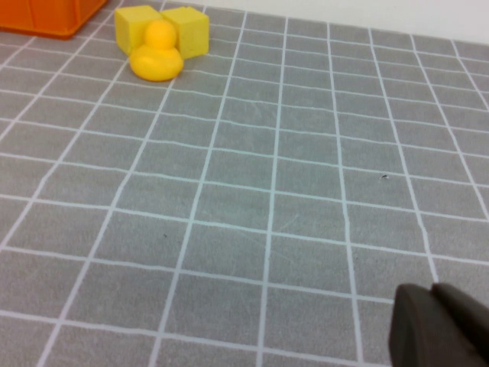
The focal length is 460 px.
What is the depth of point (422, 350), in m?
0.085
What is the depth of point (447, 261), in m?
0.292
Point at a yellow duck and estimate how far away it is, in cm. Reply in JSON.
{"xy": [157, 61], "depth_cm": 41.1}
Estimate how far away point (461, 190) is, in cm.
35.0
